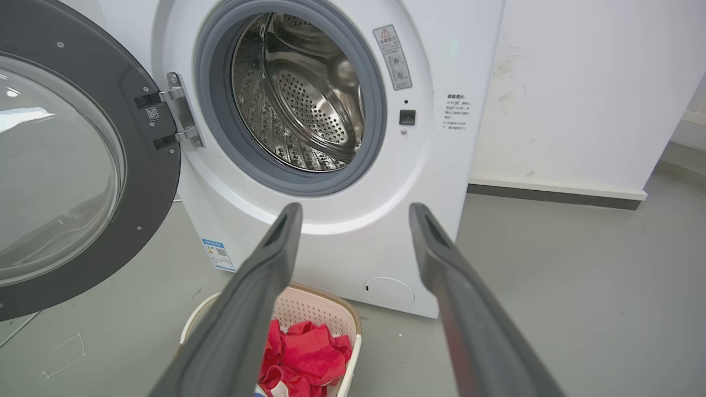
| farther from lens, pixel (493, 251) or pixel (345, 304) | pixel (493, 251) |
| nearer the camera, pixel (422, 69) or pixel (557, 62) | pixel (422, 69) |
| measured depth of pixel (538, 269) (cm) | 75.8 |
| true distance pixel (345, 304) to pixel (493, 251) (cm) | 54.3 |
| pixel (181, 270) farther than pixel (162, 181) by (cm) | 32.3 |
